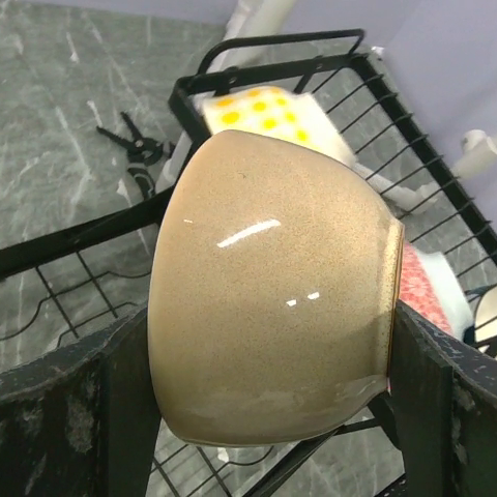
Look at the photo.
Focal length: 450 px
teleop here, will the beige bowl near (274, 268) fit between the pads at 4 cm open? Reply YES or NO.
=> NO
